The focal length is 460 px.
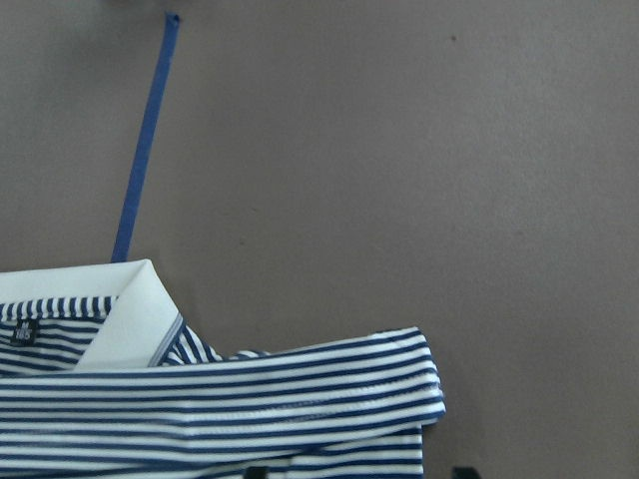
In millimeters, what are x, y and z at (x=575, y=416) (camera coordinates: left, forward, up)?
(-120, 217, -84)

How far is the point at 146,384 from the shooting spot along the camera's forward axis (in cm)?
23.4

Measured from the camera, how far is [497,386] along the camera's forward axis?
0.225 m

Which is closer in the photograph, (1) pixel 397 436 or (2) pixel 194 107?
(1) pixel 397 436

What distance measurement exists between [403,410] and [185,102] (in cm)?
22.3

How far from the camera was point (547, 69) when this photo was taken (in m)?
0.267

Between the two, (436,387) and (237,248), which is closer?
(436,387)

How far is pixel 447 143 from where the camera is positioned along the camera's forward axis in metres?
0.262

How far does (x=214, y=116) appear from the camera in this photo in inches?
11.35

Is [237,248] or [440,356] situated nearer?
[440,356]

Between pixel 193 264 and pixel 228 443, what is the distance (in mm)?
98

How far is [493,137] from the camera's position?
0.851 ft

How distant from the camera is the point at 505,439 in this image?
21.8cm

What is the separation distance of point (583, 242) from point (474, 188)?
2.40 inches

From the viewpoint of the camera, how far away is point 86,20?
0.326 m

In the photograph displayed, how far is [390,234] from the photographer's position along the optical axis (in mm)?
251

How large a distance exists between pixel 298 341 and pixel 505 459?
11.4 centimetres

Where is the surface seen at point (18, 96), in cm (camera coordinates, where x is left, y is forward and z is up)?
(20.7, 31.5, 9.7)

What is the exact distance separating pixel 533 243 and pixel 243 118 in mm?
182

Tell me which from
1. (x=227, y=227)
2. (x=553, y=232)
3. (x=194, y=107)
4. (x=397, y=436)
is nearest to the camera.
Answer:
(x=397, y=436)

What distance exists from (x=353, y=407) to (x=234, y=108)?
7.45 inches

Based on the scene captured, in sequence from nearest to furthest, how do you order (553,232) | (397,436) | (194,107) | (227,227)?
(397,436), (553,232), (227,227), (194,107)

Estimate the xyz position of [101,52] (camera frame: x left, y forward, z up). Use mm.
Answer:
(151, 316, 128)
